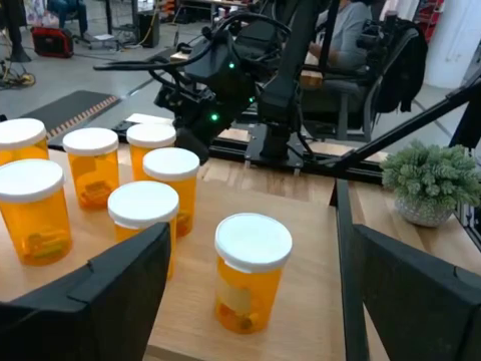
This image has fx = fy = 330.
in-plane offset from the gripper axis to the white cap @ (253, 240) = 0.1 centimetres left; 4.0 centimetres down
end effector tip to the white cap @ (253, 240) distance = 8.0 centimetres
